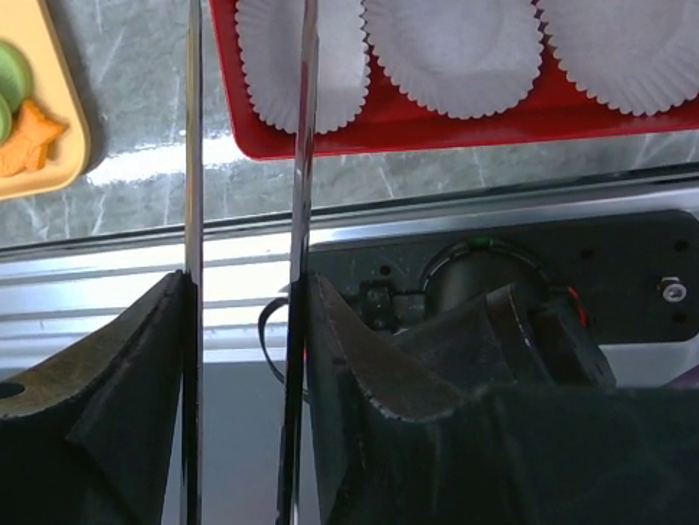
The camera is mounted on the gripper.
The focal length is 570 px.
[request] From the gripper, is the red box at pixel (557,111) toward the right or left edge of the image?
[reply] right
[request] Is it true that advancing the gripper 25 cm would make its fingertips overshoot the red box at pixel (557,111)?
[reply] yes
